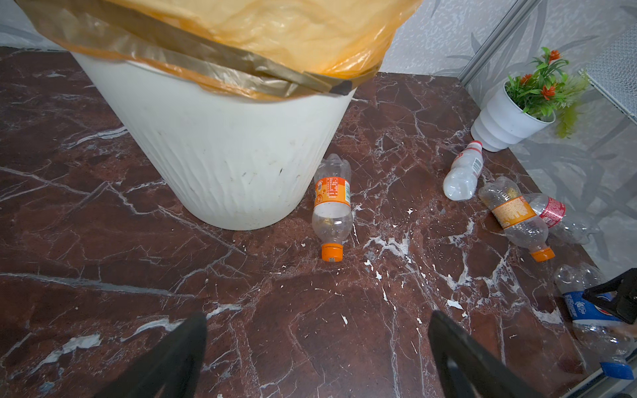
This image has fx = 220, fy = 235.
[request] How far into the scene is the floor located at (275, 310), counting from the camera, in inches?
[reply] 11.6 in
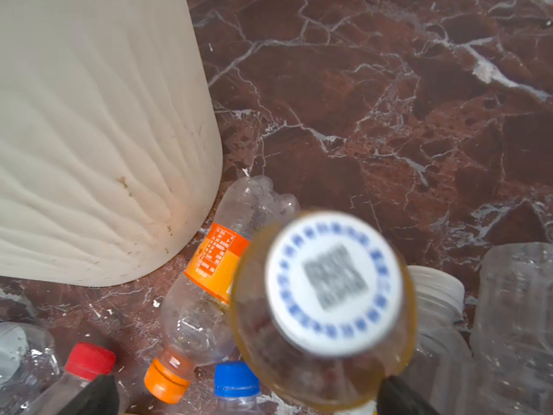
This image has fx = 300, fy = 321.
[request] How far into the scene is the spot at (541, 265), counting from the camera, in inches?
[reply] 7.6 in
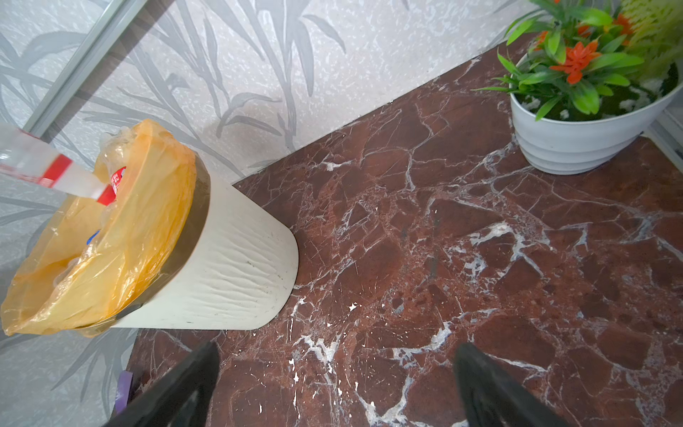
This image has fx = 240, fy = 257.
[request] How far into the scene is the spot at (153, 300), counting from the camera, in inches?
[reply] 11.1 in
